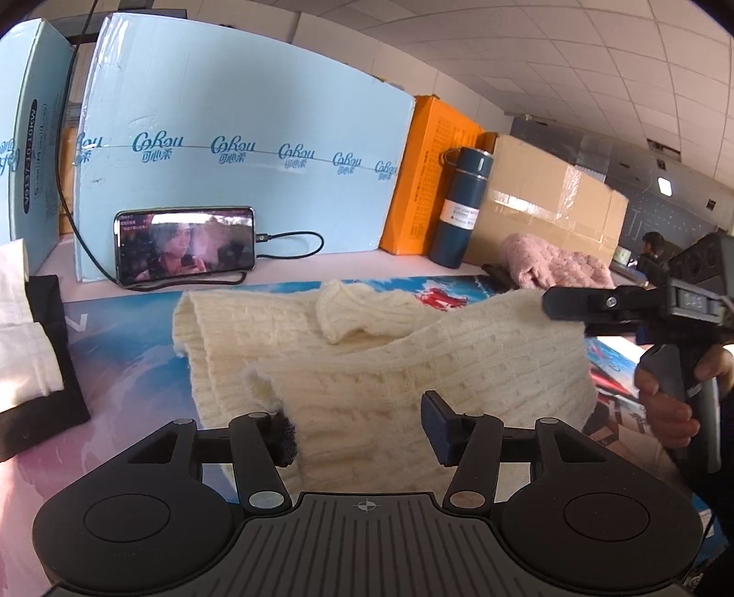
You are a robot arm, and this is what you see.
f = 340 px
Question: Does the table at [321, 262] or pixel [178, 481] sit farther from the camera?
Answer: The table at [321, 262].

Question: Where in the image can you see a pale blue carton?
Answer: [253, 161]

Question: Can the camera see the orange box right now? (yes/no)
Answer: Yes.

Question: Give the pixel coordinates of the phone.
Answer: [184, 248]

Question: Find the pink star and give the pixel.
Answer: Not in the image.

